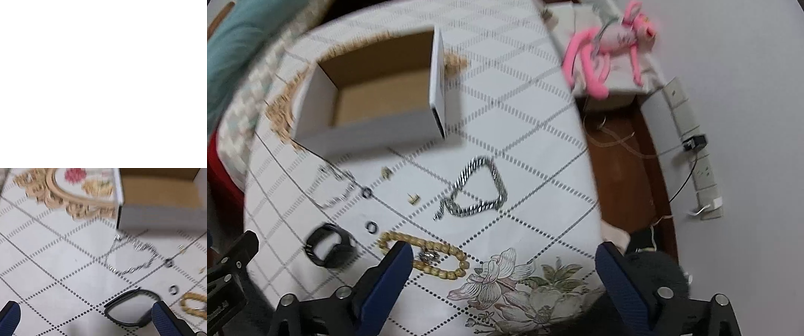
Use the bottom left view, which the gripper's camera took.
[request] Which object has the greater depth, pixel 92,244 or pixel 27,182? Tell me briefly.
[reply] For pixel 92,244 versus pixel 27,182, the deeper object is pixel 27,182.
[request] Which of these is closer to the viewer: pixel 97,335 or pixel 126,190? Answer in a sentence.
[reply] Comparing pixel 97,335 with pixel 126,190, the nearer to the camera is pixel 97,335.
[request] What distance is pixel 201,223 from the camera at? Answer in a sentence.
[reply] From the viewpoint of this photo, pixel 201,223 is 21.5 cm away.
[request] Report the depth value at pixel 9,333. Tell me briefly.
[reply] Pixel 9,333 has a depth from the camera of 8.0 cm.
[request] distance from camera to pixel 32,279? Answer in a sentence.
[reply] The distance from the camera to pixel 32,279 comes out to 22.4 cm.
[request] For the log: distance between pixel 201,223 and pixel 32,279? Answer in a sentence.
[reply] Measured in 3D, the distance from pixel 201,223 to pixel 32,279 is 27.6 cm.
